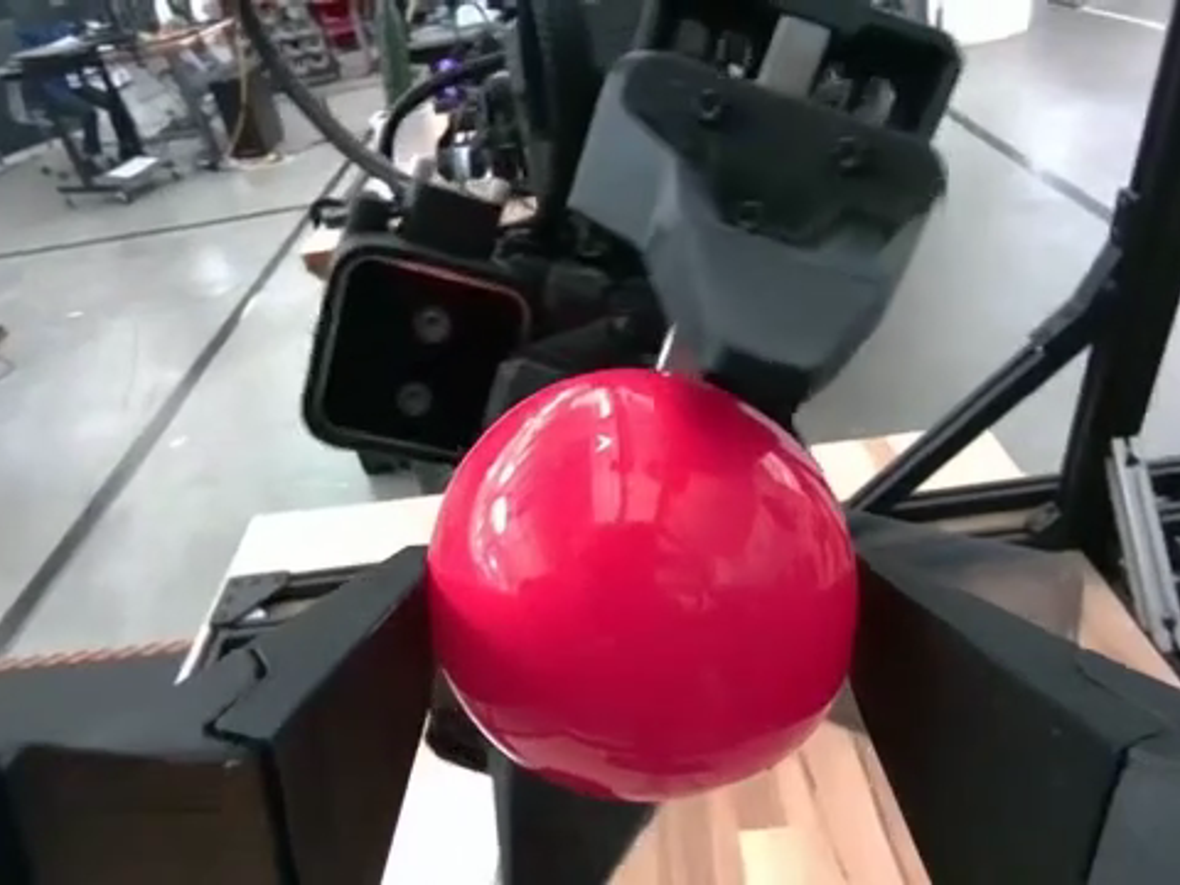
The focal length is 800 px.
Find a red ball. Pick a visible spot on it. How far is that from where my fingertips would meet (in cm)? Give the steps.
Where the fingertips would meet: pixel (653, 588), depth ≈ 11.0 cm
Red ball: pixel (642, 576), depth ≈ 8.8 cm
Forward = object depth - fingertip depth = 8.8 - 11.0 = -2.2 cm
Right of the fingertips ≈ -0.3 cm
Down from the fingertips ≈ -0.5 cm
Straight-line distance = √(forward² + right² + down²) = √((-2.2)² + (-0.3)² + (-0.5)²) = 2.3 cm
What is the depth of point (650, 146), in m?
0.145
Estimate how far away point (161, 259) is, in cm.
468.4
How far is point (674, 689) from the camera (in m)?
0.089
